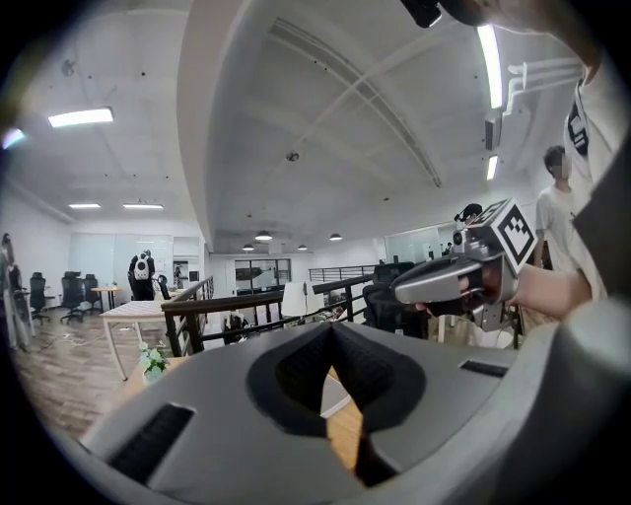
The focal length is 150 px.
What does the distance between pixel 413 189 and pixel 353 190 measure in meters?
2.214

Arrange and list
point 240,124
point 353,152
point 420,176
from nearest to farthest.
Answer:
point 240,124
point 353,152
point 420,176

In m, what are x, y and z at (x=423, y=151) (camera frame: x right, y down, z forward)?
(2.059, -2.021, 2.392)

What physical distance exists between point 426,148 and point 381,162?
3.604 feet

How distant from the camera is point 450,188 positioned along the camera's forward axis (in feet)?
12.677

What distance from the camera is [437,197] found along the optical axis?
13.830ft

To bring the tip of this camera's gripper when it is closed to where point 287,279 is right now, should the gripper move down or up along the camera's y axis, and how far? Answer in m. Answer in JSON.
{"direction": "down", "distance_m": 1.302}

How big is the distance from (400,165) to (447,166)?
1.270m

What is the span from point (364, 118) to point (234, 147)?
2.401 m

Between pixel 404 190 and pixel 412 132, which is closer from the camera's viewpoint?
pixel 412 132

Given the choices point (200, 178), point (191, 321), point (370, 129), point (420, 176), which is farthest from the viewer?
point (420, 176)

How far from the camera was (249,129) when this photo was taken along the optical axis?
1.950 metres

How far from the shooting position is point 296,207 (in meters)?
5.178

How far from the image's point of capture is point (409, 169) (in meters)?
3.407

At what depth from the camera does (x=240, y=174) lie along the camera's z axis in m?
3.023

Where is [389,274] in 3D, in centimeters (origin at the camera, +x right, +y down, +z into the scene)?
(45.7, 17.5, 96.6)

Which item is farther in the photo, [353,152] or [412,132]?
[353,152]

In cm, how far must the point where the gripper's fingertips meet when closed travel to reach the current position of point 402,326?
120.3

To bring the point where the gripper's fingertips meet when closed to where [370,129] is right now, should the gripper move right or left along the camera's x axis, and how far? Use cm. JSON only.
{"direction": "right", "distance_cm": 84.6}

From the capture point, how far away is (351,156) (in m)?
2.954

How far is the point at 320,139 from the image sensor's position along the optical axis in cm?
243.2

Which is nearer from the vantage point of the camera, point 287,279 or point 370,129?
point 370,129

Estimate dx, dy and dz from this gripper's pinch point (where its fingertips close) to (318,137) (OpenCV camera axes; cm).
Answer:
(-9.1, -213.5, 227.7)

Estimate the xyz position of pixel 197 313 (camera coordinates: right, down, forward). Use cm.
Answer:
(-75.3, 38.4, 69.5)

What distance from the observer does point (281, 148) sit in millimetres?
2527

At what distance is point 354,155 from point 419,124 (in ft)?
4.817

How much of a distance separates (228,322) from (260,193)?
214.61 inches
